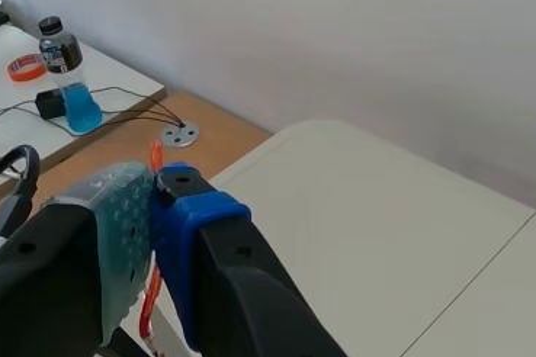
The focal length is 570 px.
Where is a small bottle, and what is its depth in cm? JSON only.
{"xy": [61, 54], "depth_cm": 100.1}
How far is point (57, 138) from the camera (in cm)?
109.8
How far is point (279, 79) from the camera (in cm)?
91.9
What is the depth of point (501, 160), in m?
0.678
